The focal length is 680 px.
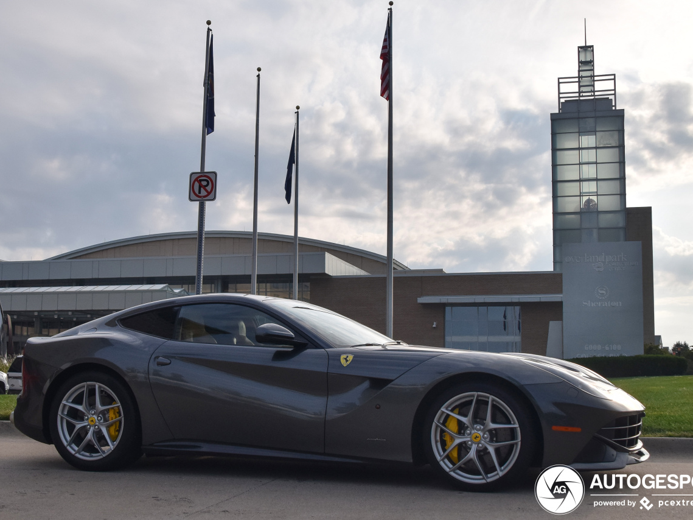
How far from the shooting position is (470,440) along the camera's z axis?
14.3 feet

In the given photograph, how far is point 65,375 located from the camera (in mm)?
5397

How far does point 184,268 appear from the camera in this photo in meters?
38.7

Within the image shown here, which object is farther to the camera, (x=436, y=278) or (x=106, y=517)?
(x=436, y=278)

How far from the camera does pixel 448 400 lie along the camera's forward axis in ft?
14.4

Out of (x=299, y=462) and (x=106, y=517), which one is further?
(x=299, y=462)

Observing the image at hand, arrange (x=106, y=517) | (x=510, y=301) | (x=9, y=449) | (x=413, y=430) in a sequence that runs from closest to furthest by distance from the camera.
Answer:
(x=106, y=517)
(x=413, y=430)
(x=9, y=449)
(x=510, y=301)

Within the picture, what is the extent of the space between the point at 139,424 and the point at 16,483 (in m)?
0.91

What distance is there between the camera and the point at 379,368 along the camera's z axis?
4621 mm

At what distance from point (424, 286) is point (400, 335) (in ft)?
9.93

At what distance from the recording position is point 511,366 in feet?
14.5

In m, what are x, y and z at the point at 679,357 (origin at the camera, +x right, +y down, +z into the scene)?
(14.74, 4.29, 30.25)

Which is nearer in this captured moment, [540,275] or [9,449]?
[9,449]

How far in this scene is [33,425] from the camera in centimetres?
538

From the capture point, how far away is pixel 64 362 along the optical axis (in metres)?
5.37

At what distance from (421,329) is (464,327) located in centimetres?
235

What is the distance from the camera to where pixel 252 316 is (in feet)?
17.1

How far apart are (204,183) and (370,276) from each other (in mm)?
28194

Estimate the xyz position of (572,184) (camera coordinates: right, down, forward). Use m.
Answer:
(19.67, -6.58, 59.34)

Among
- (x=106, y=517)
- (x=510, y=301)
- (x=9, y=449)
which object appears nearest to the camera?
(x=106, y=517)

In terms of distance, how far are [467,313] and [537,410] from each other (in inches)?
1320

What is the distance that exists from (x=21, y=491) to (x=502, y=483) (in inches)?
124

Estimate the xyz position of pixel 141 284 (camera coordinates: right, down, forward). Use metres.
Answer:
(-12.04, 1.41, 39.65)
